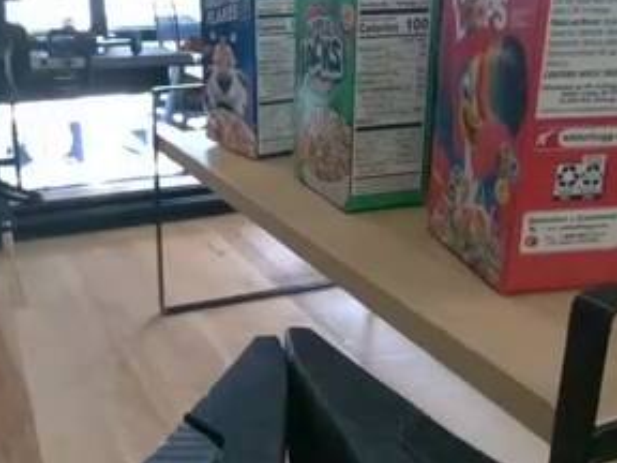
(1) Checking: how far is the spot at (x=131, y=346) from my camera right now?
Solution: About 19.8 in from the camera.
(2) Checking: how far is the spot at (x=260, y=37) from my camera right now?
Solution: About 16.2 in from the camera.
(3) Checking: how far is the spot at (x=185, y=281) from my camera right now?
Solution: About 24.4 in from the camera.
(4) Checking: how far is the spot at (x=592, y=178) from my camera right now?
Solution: About 9.2 in from the camera.
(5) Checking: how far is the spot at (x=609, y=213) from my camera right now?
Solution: About 9.5 in from the camera.
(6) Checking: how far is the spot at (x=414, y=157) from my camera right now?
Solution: About 13.1 in from the camera.
